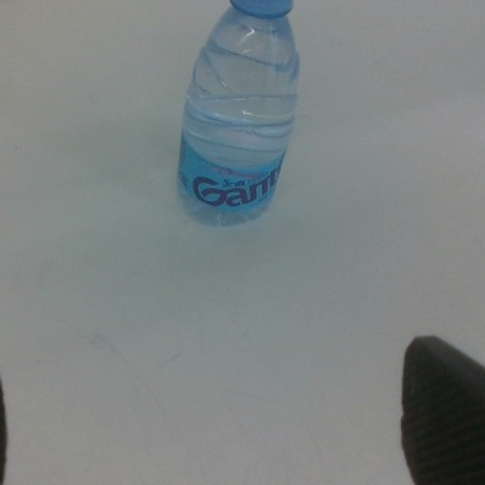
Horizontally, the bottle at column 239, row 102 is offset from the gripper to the right.
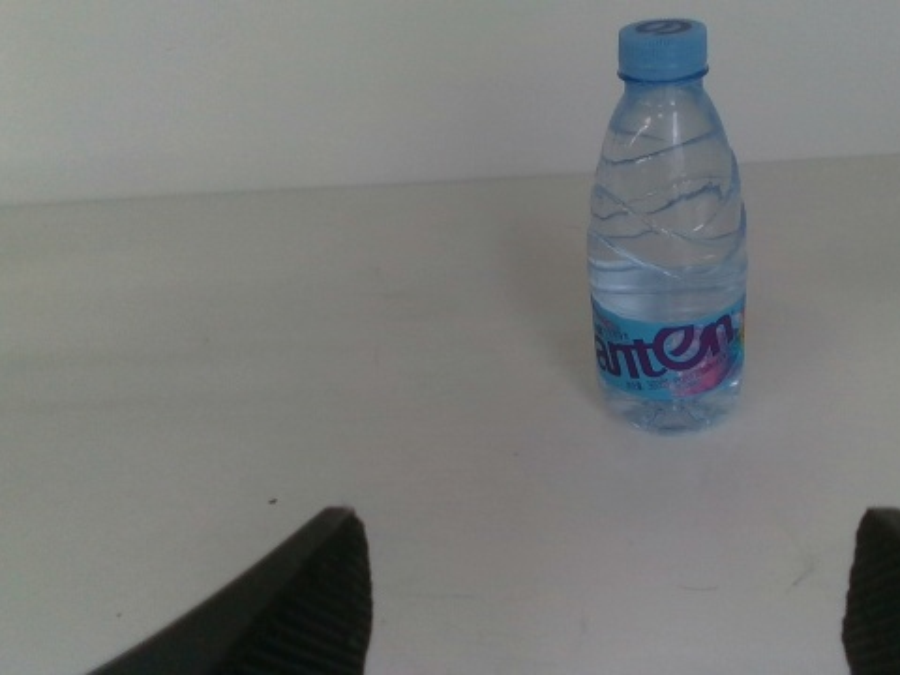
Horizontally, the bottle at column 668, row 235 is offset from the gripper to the right.
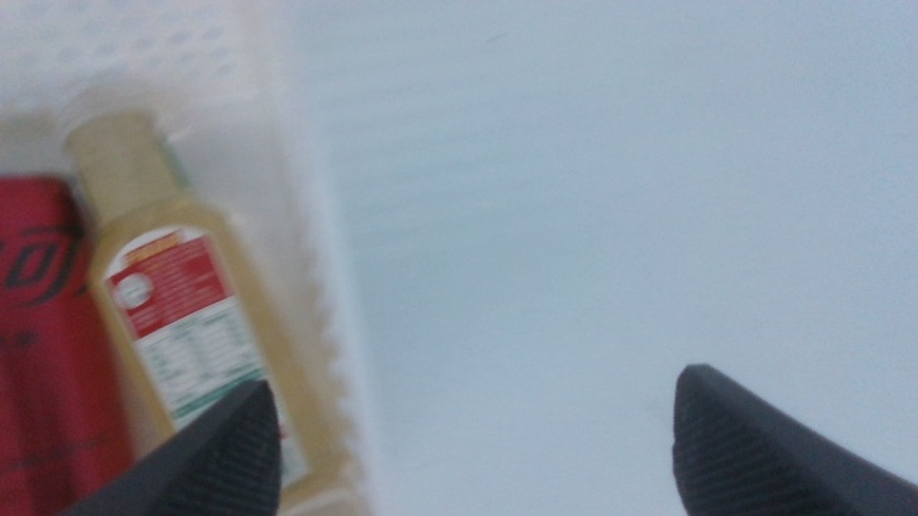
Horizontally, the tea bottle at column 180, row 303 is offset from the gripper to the left.
